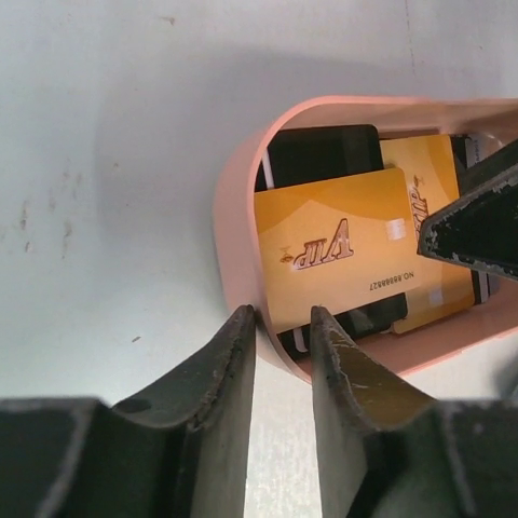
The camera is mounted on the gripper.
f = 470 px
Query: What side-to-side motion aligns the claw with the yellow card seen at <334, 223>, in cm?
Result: 2.0 cm right
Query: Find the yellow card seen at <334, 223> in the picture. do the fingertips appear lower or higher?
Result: lower
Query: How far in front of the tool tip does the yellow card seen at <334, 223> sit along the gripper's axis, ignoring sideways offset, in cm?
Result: about 4.7 cm
